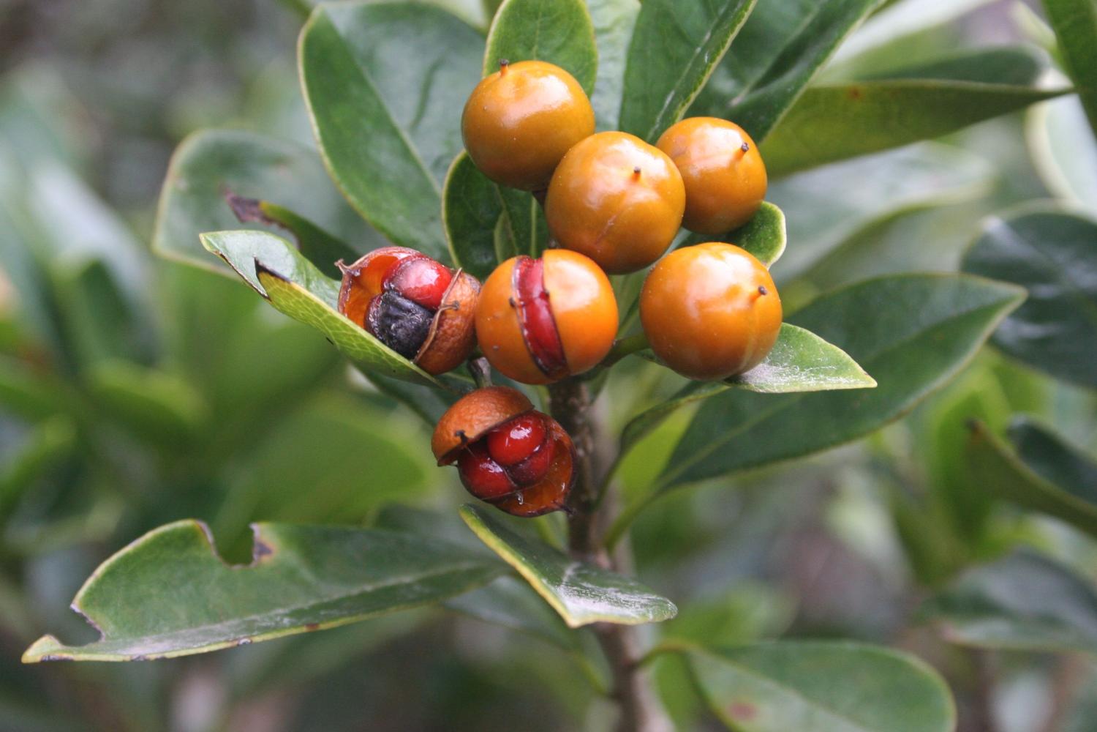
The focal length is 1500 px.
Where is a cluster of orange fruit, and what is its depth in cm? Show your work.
Position in the image: (572, 279)
Edges: (434, 453), (724, 121)
Size in the image = √((724 - 434)² + (453 - 121)²) = 441 px
Real size ≈ 3.4 cm
Distance = focal length · real size / size in the image = 1500 · 3.4 / 441 = 11.6 cm
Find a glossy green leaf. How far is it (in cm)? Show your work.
Position in the image: (260, 593)
Edges: (23, 655), (494, 563)
Size in the image = √((494 - 23)² + (655 - 563)²) = 480 px
Real size ≈ 4.2 cm
Distance = focal length · real size / size in the image = 1500 · 4.2 / 480 = 13.1 cm
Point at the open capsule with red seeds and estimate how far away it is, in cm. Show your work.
Position in the image: (412, 305)
Edges: (338, 263), (475, 344)
Size in the image = √((475 - 338)² + (344 - 263)²) = 159 px
Real size ≈ 1.2 cm
Distance = focal length · real size / size in the image = 1500 · 1.2 / 159 = 11.3 cm
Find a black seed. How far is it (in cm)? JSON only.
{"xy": [399, 323], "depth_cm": 11.5}
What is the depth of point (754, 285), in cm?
10.8
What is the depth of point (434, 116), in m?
0.148
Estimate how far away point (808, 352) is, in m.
0.114
